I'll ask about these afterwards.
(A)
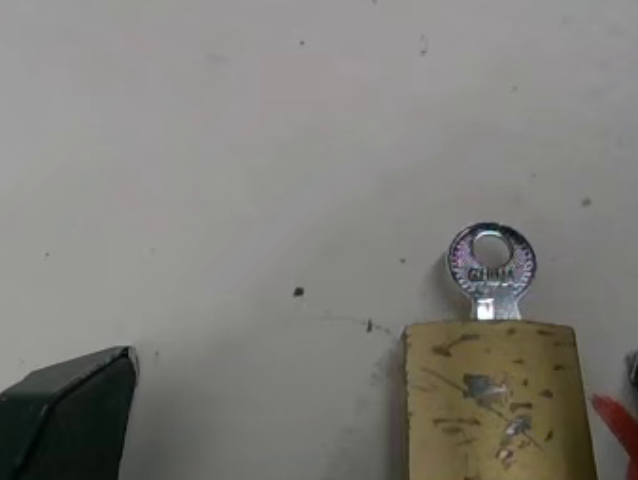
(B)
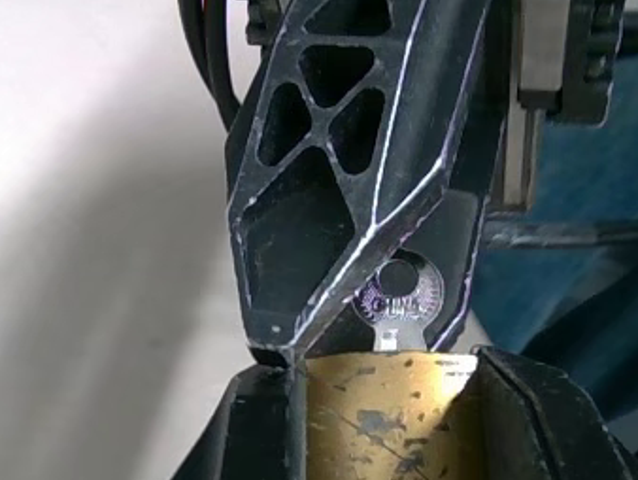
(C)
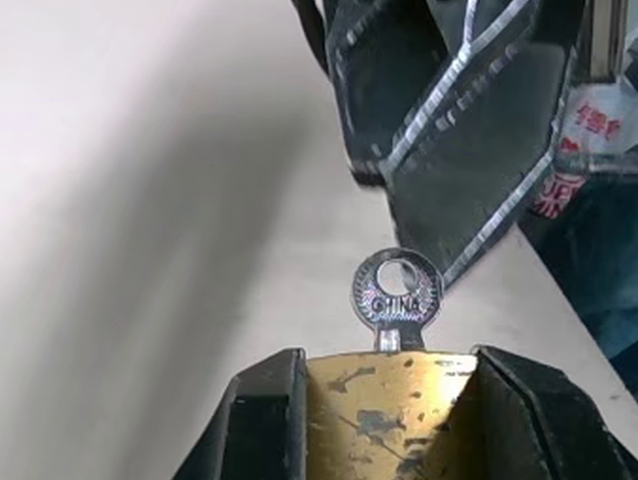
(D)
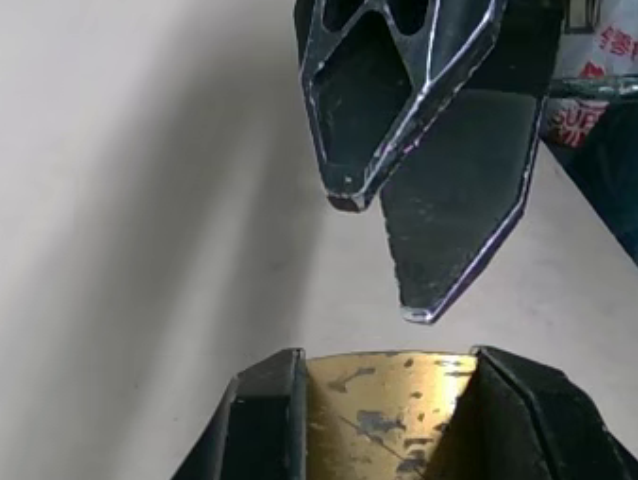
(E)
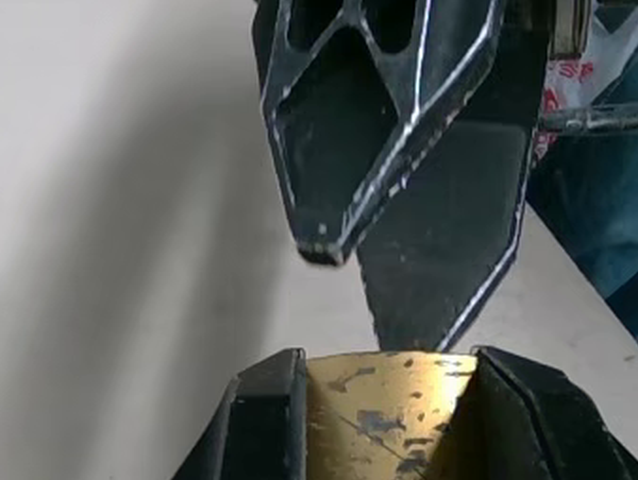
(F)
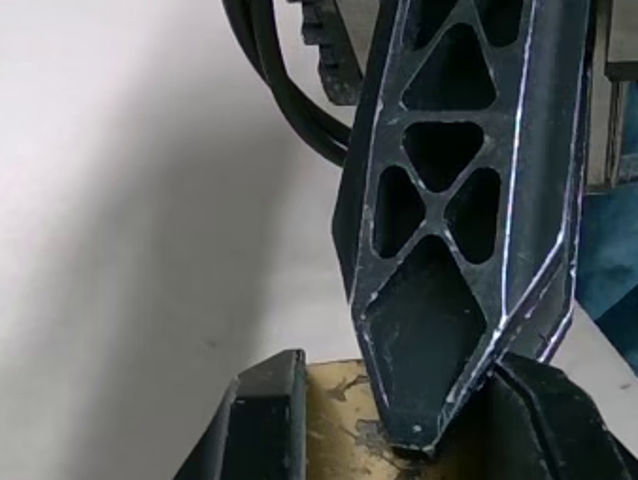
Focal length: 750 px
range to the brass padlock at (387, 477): 3 inches.
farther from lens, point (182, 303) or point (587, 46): Point (182, 303).
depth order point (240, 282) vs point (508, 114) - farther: Point (240, 282).
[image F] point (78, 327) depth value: 9 inches.
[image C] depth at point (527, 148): 4 inches.
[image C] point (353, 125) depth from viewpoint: 4 inches.
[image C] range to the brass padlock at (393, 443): 3 inches.
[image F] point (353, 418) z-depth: 3 inches.
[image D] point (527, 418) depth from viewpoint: 3 inches.
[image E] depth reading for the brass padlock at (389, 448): 3 inches.
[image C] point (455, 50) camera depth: 4 inches.
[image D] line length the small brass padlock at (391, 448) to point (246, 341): 6 inches.
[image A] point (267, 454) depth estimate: 4 inches.
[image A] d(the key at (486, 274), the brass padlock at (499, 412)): 1 inch.
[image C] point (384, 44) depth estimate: 4 inches.
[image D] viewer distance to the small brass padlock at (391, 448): 3 inches.
